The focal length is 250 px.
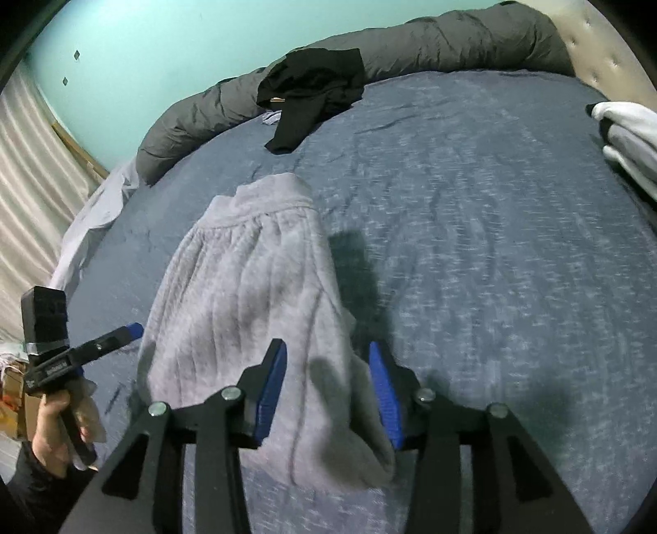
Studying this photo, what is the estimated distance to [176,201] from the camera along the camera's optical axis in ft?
1.96

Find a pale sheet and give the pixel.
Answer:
(95, 214)

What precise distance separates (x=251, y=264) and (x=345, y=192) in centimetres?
19.7

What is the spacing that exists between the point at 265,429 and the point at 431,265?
0.668ft

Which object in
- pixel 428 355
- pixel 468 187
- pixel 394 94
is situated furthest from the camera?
pixel 394 94

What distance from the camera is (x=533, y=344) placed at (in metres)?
0.15

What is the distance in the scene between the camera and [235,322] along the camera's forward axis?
17.3cm

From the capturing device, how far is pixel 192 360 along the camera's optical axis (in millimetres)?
174

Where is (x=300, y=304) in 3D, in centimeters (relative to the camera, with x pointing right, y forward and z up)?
(-1.7, 16.2, -1.5)

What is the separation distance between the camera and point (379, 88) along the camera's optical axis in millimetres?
528

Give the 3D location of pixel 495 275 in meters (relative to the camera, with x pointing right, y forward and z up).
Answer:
(0.152, 0.193, 0.005)

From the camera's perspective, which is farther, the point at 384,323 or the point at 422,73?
the point at 422,73

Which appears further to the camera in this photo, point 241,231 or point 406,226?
point 406,226

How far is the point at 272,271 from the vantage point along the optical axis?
0.17m

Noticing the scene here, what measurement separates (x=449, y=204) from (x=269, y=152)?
433 mm

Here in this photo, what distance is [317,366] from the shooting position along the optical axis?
5.66 inches

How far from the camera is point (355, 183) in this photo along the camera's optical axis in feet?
1.08

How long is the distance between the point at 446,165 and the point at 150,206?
900mm
